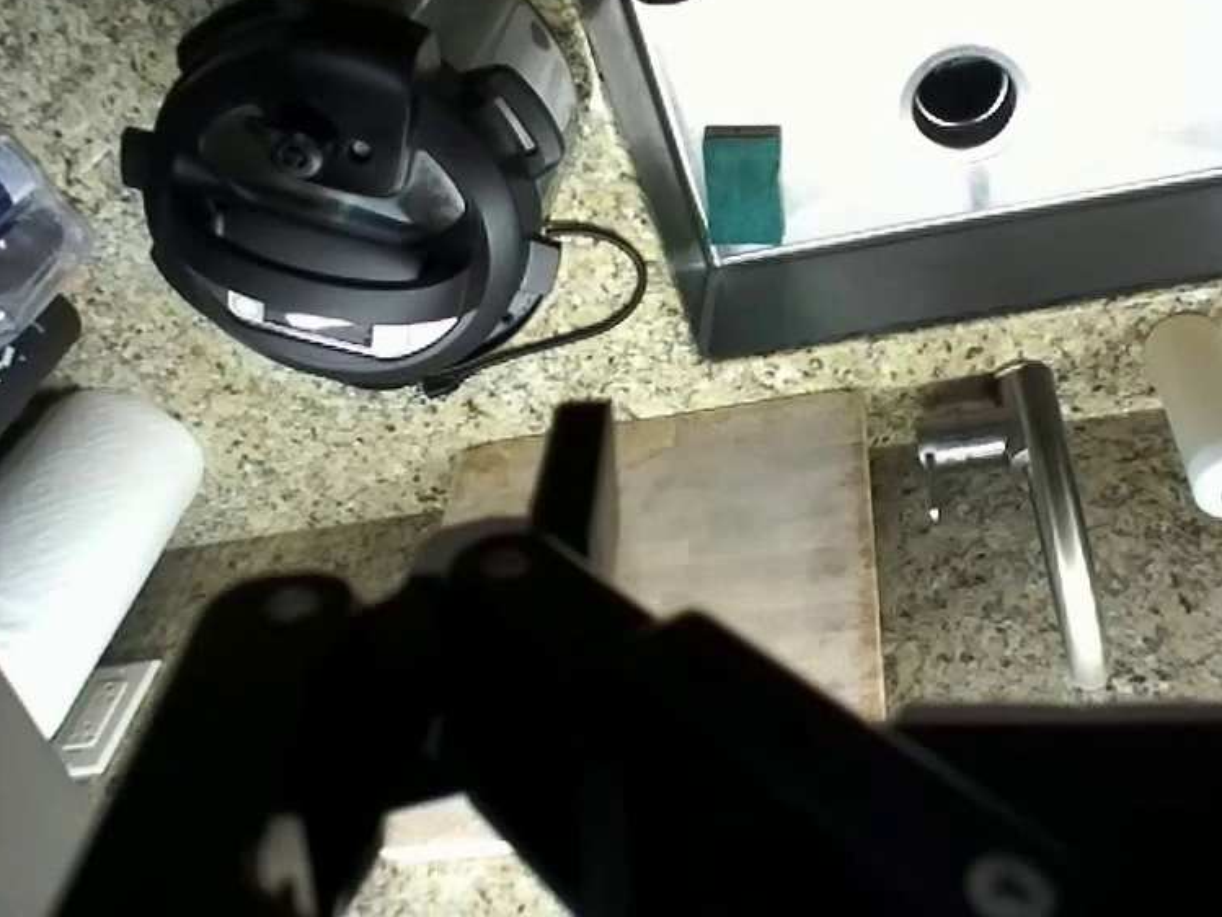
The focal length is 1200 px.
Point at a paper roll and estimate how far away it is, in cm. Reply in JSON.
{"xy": [72, 544], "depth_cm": 96.1}
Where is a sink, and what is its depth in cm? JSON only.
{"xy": [1010, 250], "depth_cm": 106.4}
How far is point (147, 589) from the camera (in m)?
1.157
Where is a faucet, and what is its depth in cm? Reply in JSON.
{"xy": [1056, 526], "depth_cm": 70.1}
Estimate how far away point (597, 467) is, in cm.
13.7
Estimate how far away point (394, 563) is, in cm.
110.4
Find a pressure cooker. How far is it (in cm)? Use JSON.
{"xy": [323, 199], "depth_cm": 68.7}
